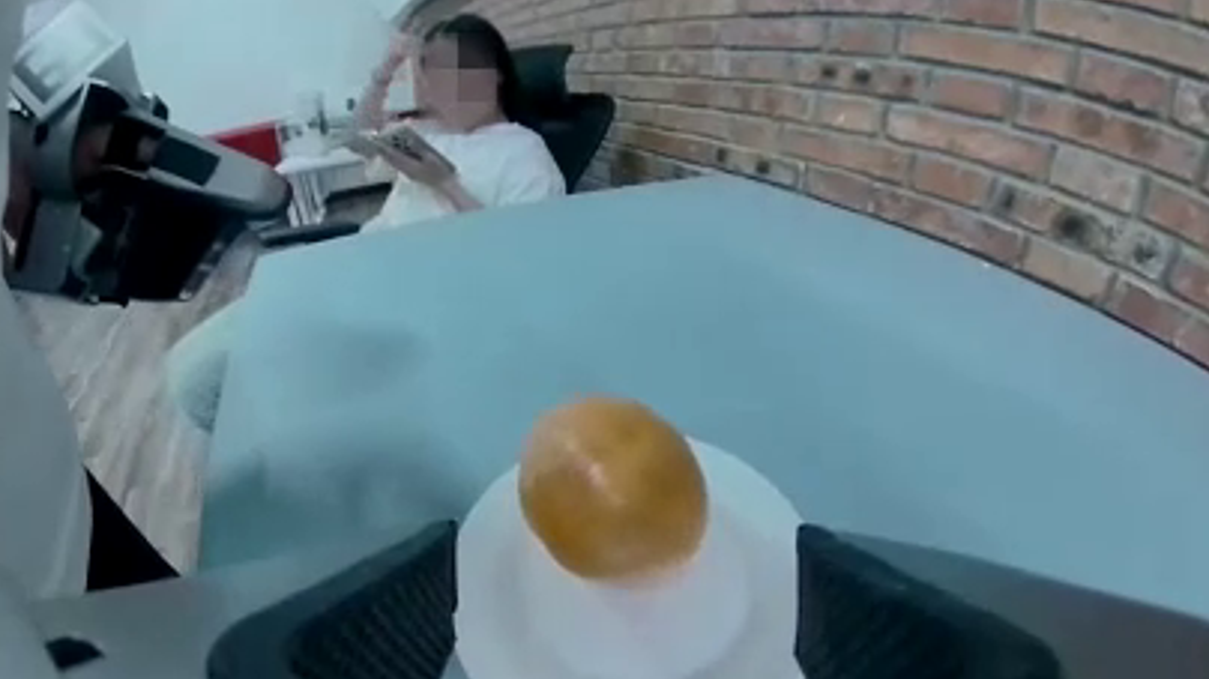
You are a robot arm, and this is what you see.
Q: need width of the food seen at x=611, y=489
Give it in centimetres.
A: 6.5 centimetres
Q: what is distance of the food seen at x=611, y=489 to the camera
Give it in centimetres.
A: 14.0 centimetres
